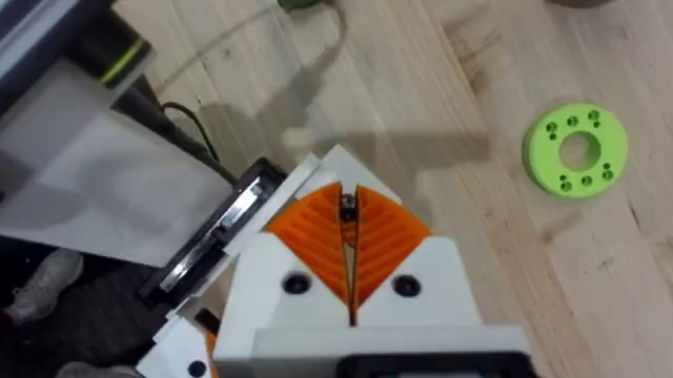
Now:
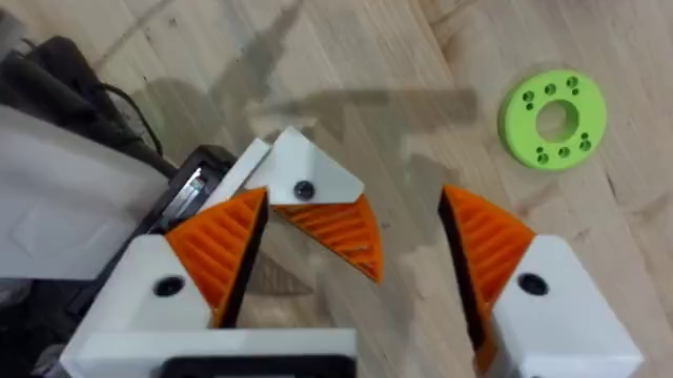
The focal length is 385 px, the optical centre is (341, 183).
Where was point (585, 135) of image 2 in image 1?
[607, 165]
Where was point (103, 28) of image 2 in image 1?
[167, 58]
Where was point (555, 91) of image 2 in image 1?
[577, 123]
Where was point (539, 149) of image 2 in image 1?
[563, 177]
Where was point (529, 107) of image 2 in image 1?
[552, 137]
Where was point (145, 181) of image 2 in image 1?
[213, 184]
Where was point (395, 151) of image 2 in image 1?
[424, 175]
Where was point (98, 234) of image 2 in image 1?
[178, 226]
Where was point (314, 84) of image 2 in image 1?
[351, 112]
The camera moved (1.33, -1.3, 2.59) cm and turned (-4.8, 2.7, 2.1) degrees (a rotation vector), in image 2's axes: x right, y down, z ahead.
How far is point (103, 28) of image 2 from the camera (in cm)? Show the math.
Same point in image 1: (167, 58)
Lens distortion: small
Without the rotation = (167, 58) rotated by (4.8, -2.7, -2.1) degrees = (133, 25)
Disparity in x = 133 - 103 = 30 px
Pixels from centre = 133 - 341 = -208 px
Depth = (focal length * move right - pixels from centre * move ahead) / disparity = (385 * 1.33 - (-208) * 2.59) / 30 = (512.05 - (-538.72)) / 30 = 1050.77 / 30 = 35.0 cm
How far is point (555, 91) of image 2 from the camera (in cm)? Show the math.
Same point in image 1: (577, 123)
Lens distortion: small
Without the rotation = (577, 123) rotated by (4.8, -2.7, -2.1) degrees = (554, 83)
Disparity in y = 83 - 91 = -8 px, too small to triangulate
Depth by eye: about 33.0 cm
